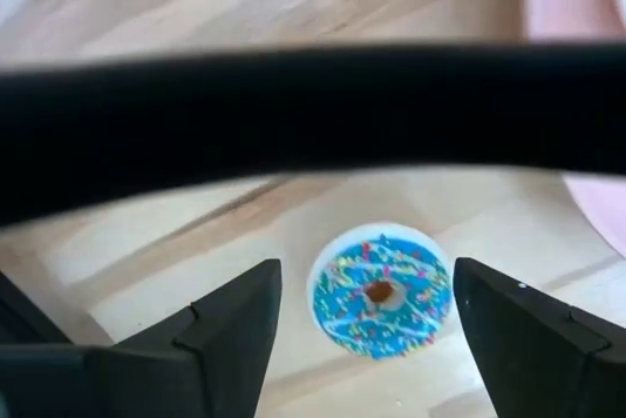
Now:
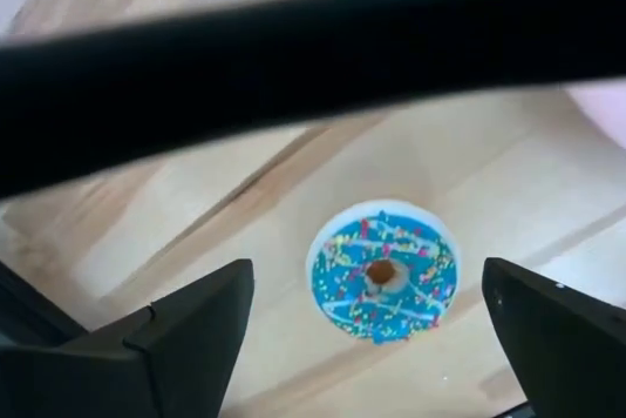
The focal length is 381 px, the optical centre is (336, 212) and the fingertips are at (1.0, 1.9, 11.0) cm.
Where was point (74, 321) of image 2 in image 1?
[36, 307]
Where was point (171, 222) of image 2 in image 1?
[165, 220]
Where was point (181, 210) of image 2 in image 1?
[175, 211]
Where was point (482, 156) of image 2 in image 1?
[471, 207]
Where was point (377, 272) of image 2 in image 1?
[376, 291]
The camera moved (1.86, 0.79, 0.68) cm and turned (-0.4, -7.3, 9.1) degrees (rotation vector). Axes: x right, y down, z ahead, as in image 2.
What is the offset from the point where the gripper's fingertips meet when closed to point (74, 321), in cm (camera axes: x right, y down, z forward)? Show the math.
In image 1: (36, 307)
Lens distortion: small
With the camera's turn undone = (36, 307) rotated by (0.4, 7.3, -9.1) degrees = (125, 335)
Parallax in x = 125 - 74 = 51 px
Pixels from centre = 125 - 336 = -211 px
Depth = (focal length · move right - pixels from centre · move ahead) / parallax = (381 · 1.86 - (-211) · 0.68) / 51 = (708.66 - (-143.48)) / 51 = 852.14 / 51 = 16.7 cm
Right of the camera ≈ -11.7 cm
Down from the camera ≈ 4.8 cm
Offset = (right, down, depth) - fingertips = (-11.7, 4.8, 16.7) - (1.0, 1.9, 11.0) = (-12.7, 2.9, 5.7) cm
Would closing now pinch that exact spot? no
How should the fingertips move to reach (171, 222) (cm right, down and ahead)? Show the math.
In image 1: (165, 220)
Lens distortion: small
With the camera's turn undone = (165, 220) rotated by (0.4, 7.3, -9.1) degrees = (223, 239)
Parallax in x = 223 - 171 = 52 px
Pixels from centre = 223 - 336 = -113 px
Depth = (focal length · move right - pixels from centre · move ahead) / parallax = (381 · 1.86 - (-113) · 0.68) / 52 = (708.66 - (-76.84)) / 52 = 785.5 / 52 = 15.1 cm
Right of the camera = (x - centre x) · depth / focal length = (171 - 336) · 15.1 / 381 = -6.5 cm
Down from the camera = (y - centre y) · depth / focal length = (222 - 212) · 15.1 / 381 = 0.4 cm
Offset = (right, down, depth) - fingertips = (-6.5, 0.4, 15.1) - (1.0, 1.9, 11.0) = (-7.5, -1.5, 4.1) cm
Would closing now pinch that exact spot? no
